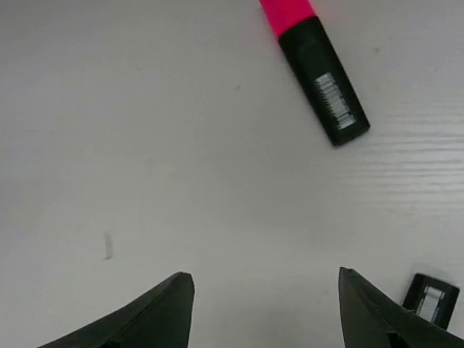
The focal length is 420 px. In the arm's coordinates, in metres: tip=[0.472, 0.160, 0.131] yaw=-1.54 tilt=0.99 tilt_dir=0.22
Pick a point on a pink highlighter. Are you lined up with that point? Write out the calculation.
Pink highlighter: at (300, 33)
Going straight down, the gripper lands at: (320, 272)
Offset right in the picture: about -0.005 m
Offset up in the picture: about 0.137 m
Picture right, in the arm's axes = (cos(yaw), sin(yaw)) = (cos(-1.54), sin(-1.54)) = (0.031, -1.000)
Picture up, in the arm's axes = (-sin(yaw), cos(yaw)) = (1.000, 0.031)
Move = offset right * picture right + offset up * picture up = -0.005 * (0.031, -1.000) + 0.137 * (1.000, 0.031) = (0.137, 0.009) m
Target = tip + move = (0.472, 0.160) + (0.137, 0.009) = (0.609, 0.169) m
Distance to move = sqrt(0.137^2 + 0.009^2) = 0.137 m
Lined up (within 0.02 m)? 0.137 >= 0.02, so no
